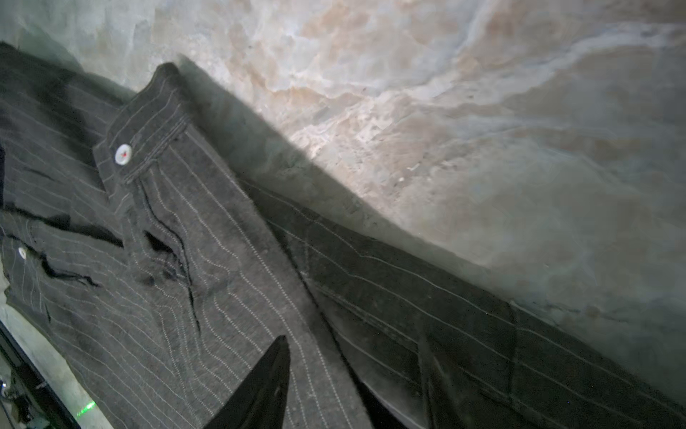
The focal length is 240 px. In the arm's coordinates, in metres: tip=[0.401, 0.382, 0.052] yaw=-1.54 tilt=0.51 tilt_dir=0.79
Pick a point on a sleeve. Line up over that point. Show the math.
Sleeve: pixel (241, 260)
Going straight down, the gripper lands at: (352, 341)
Offset right in the picture ≈ -0.058 m
Offset up in the picture ≈ 0.026 m
Picture right, in the arm's axes = (cos(yaw), sin(yaw)) = (cos(-1.54), sin(-1.54)) = (0.031, -1.000)
Picture up, in the arm's axes = (-sin(yaw), cos(yaw)) = (1.000, 0.031)
Move = offset right × picture right + offset up × picture up = -0.058 × (0.031, -1.000) + 0.026 × (1.000, 0.031) = (0.024, 0.059) m
Target = tip + move = (0.401, 0.382) + (0.024, 0.059) = (0.425, 0.441) m
Length of the move = √(0.024² + 0.059²) = 0.064 m
Lined up before moving (within 0.02 m)? 0.064 ≥ 0.02, so no
